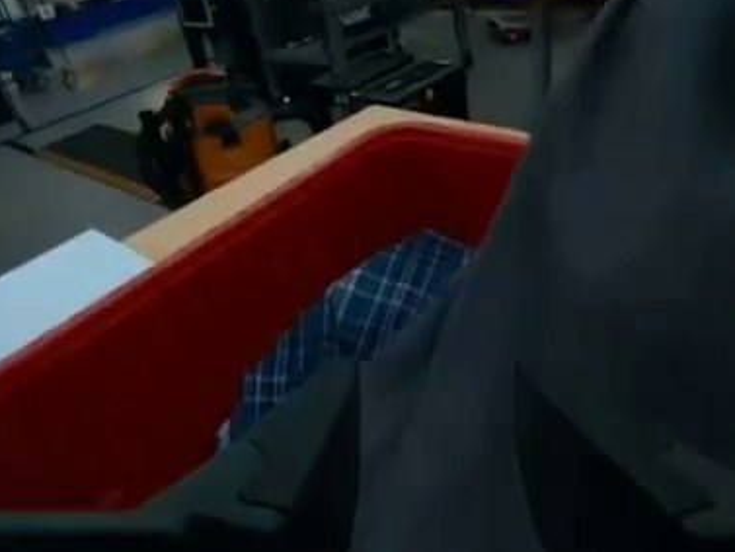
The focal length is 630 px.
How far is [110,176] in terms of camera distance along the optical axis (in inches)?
147.13

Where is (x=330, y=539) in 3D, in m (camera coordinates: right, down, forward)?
(-0.004, 0.032, 0.076)

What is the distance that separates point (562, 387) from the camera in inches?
3.62

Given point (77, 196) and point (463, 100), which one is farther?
point (77, 196)

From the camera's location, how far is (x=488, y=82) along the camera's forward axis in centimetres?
380.0

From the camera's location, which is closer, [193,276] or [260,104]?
[193,276]

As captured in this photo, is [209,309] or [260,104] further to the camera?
[260,104]

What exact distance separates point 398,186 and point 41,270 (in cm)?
55.6

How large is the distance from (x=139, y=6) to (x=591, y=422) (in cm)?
496.1

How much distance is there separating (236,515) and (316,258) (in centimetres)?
55.0

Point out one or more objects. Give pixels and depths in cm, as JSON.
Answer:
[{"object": "blue-and-white plaid shirt", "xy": [355, 315], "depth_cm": 59.2}]

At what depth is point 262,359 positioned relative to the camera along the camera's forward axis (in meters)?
0.585

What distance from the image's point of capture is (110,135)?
4359 mm

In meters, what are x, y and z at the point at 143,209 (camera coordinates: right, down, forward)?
(-1.158, -0.342, 3.307)

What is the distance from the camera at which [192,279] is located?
514 mm

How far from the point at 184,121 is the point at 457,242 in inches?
98.72

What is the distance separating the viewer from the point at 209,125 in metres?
2.912

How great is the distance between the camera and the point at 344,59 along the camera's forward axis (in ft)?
9.982
